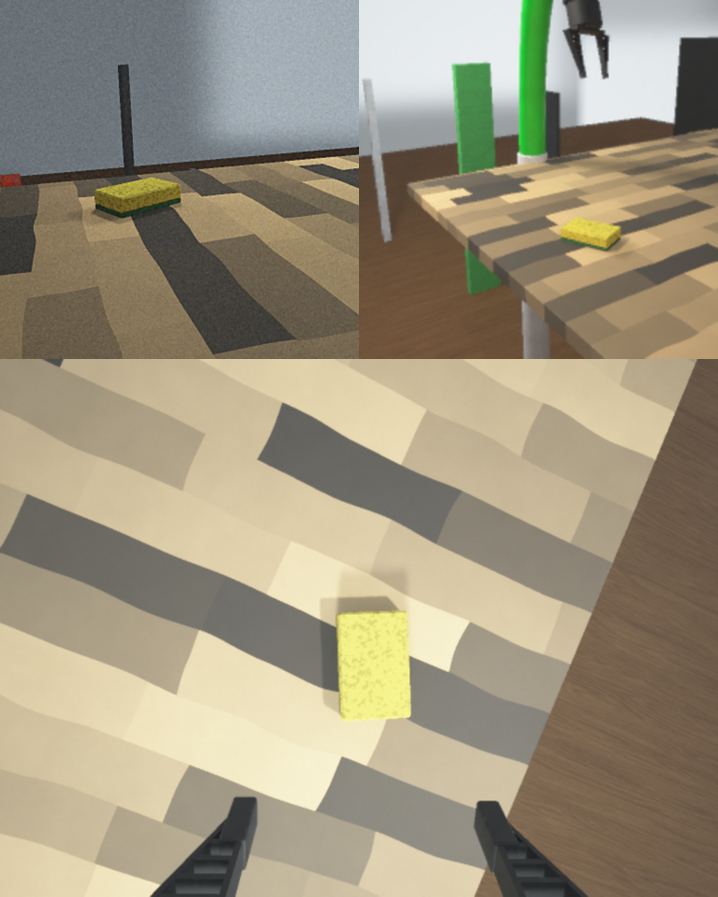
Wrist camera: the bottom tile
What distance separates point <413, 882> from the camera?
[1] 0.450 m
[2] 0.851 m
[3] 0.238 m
1

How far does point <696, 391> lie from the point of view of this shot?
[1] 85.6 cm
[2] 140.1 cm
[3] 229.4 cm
2

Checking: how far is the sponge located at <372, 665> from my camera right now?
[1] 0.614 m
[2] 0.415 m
2

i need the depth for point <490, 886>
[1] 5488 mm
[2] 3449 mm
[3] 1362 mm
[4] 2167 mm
3

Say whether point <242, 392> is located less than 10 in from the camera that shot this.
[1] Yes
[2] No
2

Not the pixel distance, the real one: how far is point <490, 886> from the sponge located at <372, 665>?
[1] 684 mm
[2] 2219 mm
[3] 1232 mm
3

